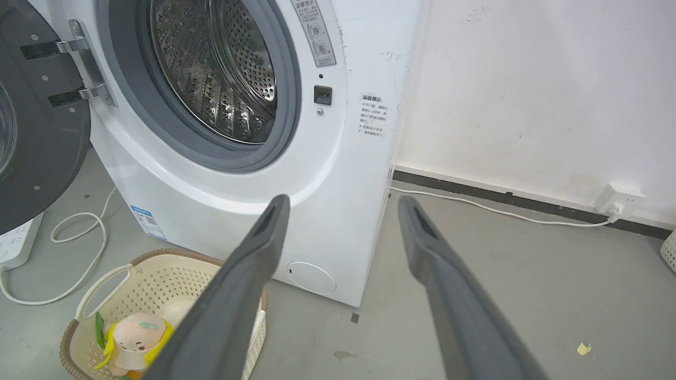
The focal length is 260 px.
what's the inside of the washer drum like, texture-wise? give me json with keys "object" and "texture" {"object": "washer drum", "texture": "metal dotted with small holes"}
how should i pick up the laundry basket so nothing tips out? lift by the handles, keep it level
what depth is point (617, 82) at 59.7 cm
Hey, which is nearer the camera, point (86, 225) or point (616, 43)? Point (616, 43)
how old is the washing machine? can't tell from the photo
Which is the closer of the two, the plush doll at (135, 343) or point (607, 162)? The plush doll at (135, 343)
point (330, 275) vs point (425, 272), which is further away Point (330, 275)
